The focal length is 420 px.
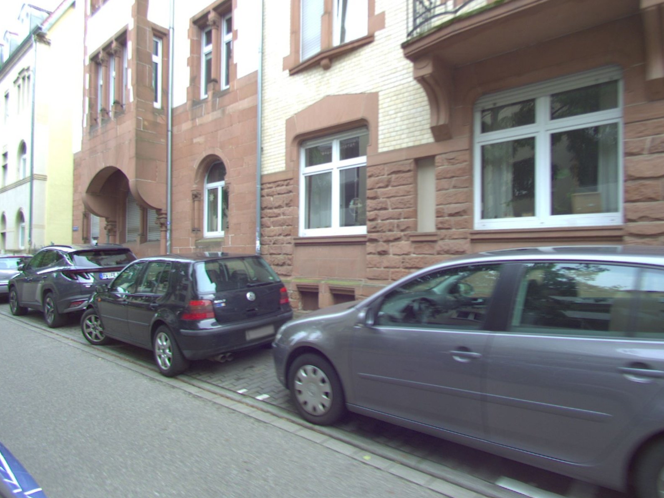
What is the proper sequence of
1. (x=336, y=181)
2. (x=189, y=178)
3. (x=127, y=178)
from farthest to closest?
(x=127, y=178) > (x=189, y=178) > (x=336, y=181)

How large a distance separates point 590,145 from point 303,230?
7.21 metres

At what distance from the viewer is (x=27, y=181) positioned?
21.7 m

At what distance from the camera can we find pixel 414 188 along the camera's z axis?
6.82m

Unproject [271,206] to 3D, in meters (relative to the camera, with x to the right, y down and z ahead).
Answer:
(-1.31, -0.89, 9.10)

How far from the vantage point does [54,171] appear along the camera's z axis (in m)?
21.4

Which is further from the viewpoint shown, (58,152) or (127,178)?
(58,152)

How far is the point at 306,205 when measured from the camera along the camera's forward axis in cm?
886

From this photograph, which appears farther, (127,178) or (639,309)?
(127,178)

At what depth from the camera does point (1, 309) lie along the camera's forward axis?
11208 millimetres

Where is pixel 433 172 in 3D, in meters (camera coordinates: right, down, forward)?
(1.65, -1.21, 6.78)

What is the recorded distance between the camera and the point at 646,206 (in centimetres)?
479

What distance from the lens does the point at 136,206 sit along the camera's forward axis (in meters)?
14.0

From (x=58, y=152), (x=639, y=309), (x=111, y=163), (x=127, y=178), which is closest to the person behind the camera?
(x=639, y=309)

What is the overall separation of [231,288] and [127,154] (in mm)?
8436

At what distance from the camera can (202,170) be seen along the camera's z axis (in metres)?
11.2

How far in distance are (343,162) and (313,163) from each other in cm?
129

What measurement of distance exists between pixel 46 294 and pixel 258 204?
4575mm

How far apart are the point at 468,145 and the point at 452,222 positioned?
1145 mm

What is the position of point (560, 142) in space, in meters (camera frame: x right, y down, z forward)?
(5.55, -2.52, 10.12)

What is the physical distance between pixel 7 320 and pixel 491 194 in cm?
1034

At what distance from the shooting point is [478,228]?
6189 mm

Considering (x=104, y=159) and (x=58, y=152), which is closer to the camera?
(x=104, y=159)
